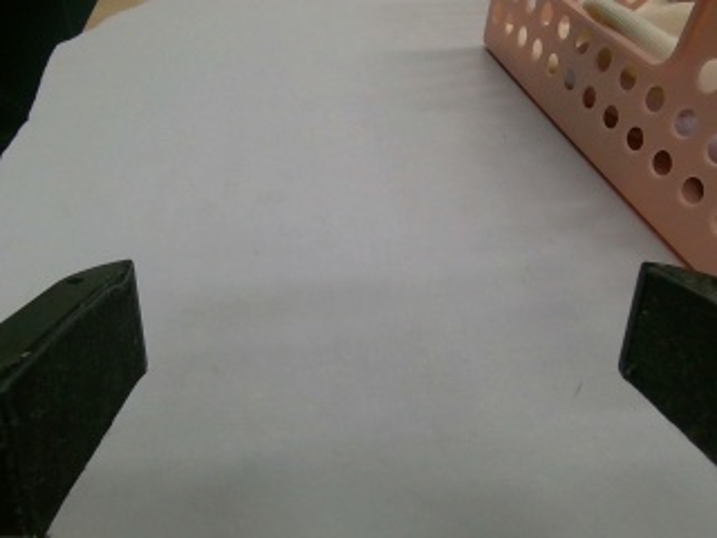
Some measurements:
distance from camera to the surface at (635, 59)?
17.6 centimeters
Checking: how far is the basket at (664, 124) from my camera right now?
16.8 centimeters
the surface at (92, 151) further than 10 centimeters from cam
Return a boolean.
True
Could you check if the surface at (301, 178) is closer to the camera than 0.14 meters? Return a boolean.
False
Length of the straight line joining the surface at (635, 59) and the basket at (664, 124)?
2.7 centimeters
